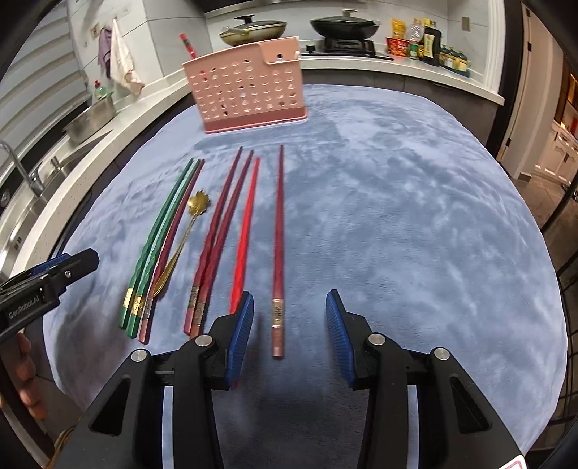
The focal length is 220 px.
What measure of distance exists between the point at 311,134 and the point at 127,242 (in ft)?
0.886

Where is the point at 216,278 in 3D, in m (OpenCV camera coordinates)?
(-0.058, 0.029, 0.169)

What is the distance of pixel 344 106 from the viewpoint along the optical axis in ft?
1.104

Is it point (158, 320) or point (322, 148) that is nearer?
point (158, 320)

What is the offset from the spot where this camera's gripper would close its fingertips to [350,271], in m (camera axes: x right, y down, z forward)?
(0.042, -0.015, 0.028)

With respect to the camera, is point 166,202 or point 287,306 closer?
point 287,306

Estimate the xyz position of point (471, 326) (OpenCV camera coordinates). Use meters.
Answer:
(0.131, 0.061, 0.113)

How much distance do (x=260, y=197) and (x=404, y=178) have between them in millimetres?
151

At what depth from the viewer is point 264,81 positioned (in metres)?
0.274

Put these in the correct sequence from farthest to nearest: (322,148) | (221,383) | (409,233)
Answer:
(322,148) → (409,233) → (221,383)

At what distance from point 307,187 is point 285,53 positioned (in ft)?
0.863

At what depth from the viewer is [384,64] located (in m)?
0.550

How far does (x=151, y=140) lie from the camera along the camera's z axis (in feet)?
1.319

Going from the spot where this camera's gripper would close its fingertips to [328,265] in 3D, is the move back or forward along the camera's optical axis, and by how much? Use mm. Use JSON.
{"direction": "forward", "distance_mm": 34}

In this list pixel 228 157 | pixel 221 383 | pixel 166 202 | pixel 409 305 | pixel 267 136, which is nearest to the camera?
pixel 221 383

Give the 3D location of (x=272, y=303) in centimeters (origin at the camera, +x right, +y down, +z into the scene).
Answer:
(-1.2, 4.2, 14.9)

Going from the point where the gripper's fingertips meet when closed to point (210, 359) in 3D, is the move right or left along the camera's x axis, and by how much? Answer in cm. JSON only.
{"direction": "left", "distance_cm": 3.1}

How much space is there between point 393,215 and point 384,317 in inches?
3.62

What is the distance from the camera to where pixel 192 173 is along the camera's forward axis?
0.856 ft

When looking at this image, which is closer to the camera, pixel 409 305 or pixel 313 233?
pixel 409 305

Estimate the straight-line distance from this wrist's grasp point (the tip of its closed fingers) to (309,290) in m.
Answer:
0.028

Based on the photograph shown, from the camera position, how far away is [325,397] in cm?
10.9

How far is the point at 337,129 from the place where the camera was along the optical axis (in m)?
0.281

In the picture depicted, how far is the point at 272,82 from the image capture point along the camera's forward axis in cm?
27.4

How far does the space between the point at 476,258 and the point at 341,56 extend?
0.836 metres

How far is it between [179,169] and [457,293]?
35.0cm

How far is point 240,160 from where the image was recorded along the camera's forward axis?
26.5 centimetres
